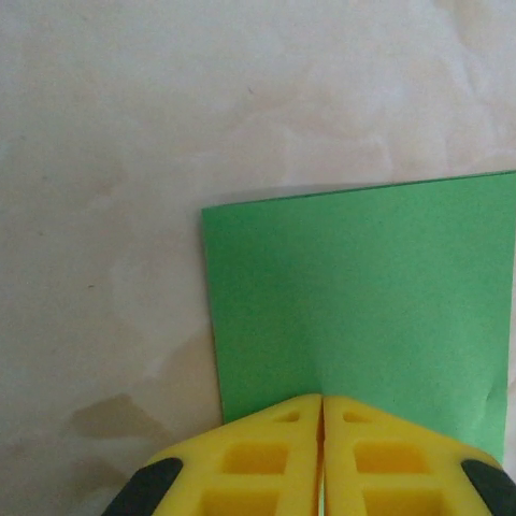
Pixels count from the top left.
[request] Distance of the green sheet at (x=368, y=295) from the gripper fingertips?
[reply] About 29mm.
